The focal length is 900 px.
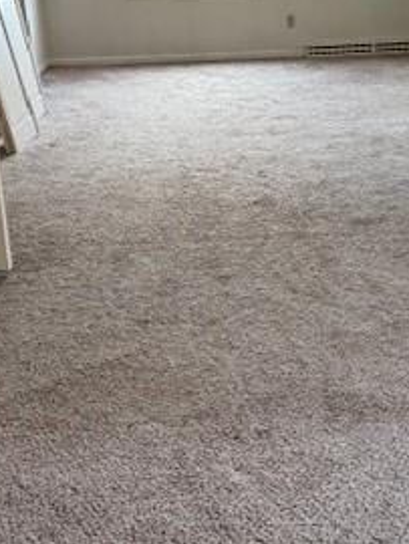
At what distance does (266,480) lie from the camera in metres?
2.18

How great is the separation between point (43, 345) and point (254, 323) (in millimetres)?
686

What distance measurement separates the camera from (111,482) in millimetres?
2206

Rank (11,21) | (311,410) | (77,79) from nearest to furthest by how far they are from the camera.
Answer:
(311,410), (11,21), (77,79)

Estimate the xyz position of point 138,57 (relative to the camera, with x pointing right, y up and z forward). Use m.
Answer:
(-0.58, 1.88, 7.79)

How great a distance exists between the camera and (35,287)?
3340 millimetres

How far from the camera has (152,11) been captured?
768 cm

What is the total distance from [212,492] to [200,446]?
195 millimetres

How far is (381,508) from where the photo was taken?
2065mm

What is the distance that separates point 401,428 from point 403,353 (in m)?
0.42

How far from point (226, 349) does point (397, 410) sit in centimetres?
60

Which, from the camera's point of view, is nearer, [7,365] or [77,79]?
[7,365]

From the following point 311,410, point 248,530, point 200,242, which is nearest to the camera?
point 248,530

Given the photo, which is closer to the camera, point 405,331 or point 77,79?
point 405,331

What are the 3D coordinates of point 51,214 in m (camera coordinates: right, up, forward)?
(-0.70, 0.26, 4.10)

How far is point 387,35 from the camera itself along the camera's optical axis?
7.71 meters

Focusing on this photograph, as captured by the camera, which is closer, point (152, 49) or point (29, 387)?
point (29, 387)

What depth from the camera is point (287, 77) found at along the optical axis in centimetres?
695

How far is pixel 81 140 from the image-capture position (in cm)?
538

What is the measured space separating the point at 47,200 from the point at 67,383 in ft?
5.90

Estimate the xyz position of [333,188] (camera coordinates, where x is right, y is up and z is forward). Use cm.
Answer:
(62, 40, 428)

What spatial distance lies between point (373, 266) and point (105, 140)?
2.46 metres

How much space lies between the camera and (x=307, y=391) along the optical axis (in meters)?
2.55
